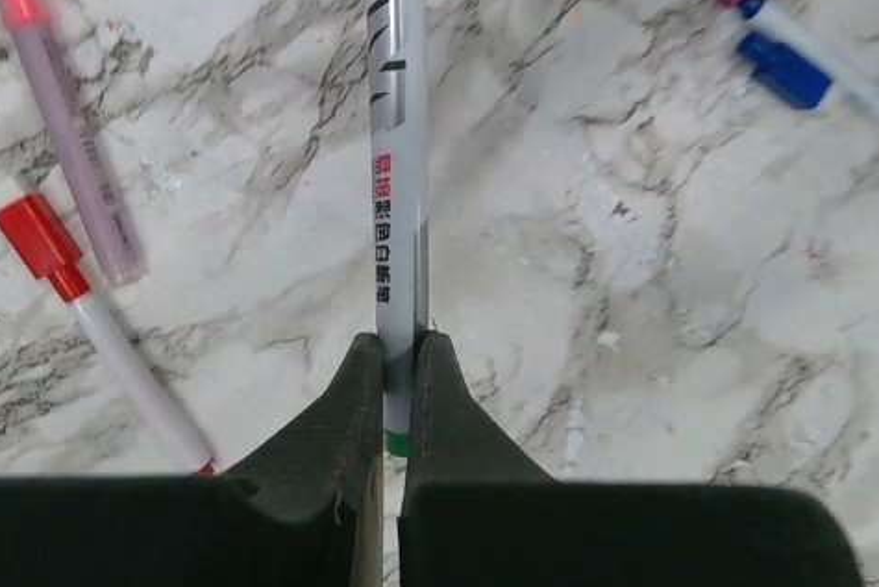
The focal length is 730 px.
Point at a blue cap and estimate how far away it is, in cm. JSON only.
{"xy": [791, 74], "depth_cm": 24.7}
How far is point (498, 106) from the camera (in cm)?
24.2
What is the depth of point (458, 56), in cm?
23.8
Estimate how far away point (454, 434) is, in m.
0.092
